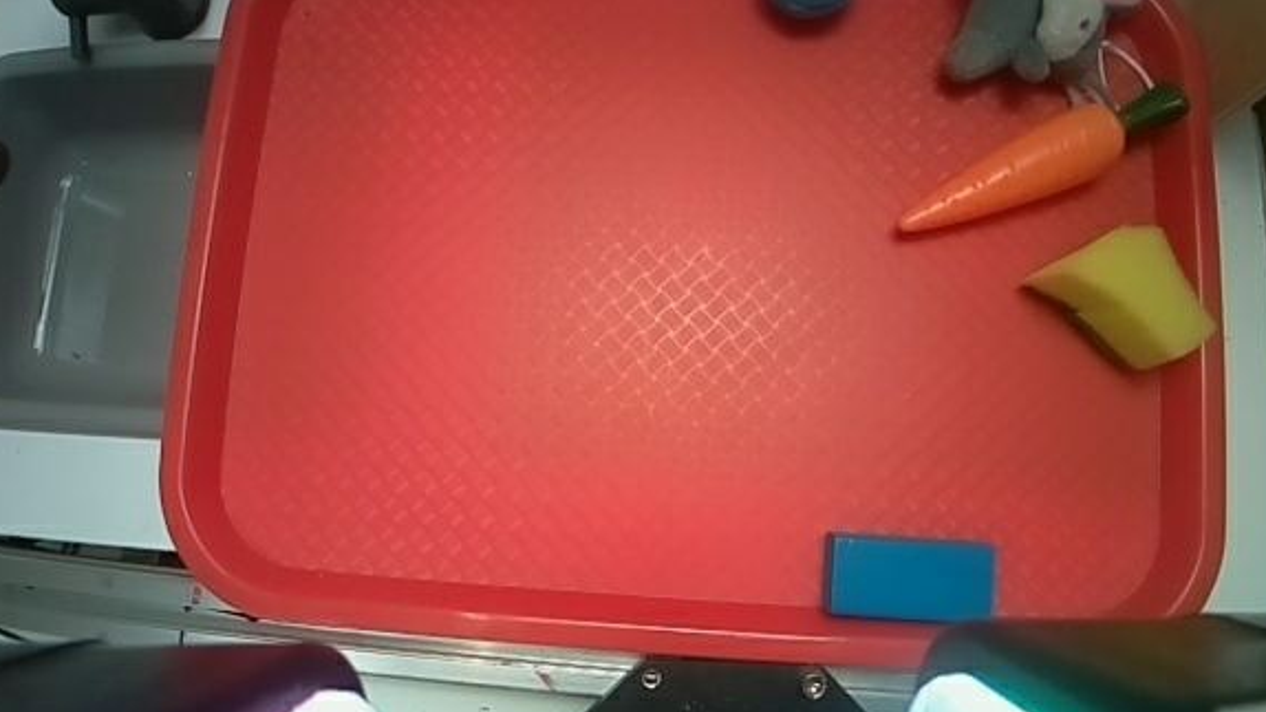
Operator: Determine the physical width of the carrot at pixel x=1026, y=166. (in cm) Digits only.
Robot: 2.5
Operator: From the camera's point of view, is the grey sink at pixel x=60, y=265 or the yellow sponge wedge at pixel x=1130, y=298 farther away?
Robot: grey sink
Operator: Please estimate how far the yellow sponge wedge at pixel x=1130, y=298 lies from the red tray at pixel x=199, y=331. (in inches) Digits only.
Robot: 13.6
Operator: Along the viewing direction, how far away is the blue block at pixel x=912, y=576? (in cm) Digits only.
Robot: 25.8
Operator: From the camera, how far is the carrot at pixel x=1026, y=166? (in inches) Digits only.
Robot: 10.5
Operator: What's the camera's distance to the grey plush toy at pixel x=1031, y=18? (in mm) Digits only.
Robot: 263
